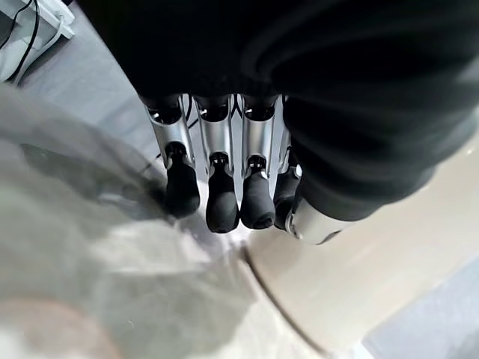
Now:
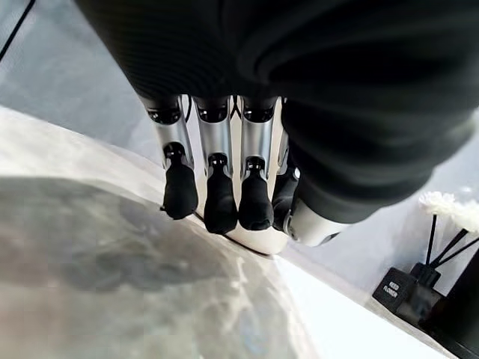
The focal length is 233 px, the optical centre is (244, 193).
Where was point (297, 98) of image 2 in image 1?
on the gripper
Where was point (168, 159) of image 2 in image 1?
on the gripper
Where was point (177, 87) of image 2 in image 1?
on the gripper
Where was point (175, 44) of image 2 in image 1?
on the gripper
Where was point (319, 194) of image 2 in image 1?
on the gripper
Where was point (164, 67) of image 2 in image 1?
on the gripper
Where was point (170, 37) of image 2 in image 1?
on the gripper
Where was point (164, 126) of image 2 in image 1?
on the gripper
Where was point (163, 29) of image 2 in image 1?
on the gripper
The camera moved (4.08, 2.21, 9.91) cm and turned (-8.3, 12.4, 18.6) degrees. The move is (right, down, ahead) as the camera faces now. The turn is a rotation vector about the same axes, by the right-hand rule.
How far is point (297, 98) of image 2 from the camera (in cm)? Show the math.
Match in image 1: it moves with the camera, so can't triangulate
Estimated depth ~ 4.6 cm
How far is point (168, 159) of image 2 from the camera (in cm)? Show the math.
Match in image 1: it moves with the camera, so can't triangulate
Estimated depth ~ 10.8 cm
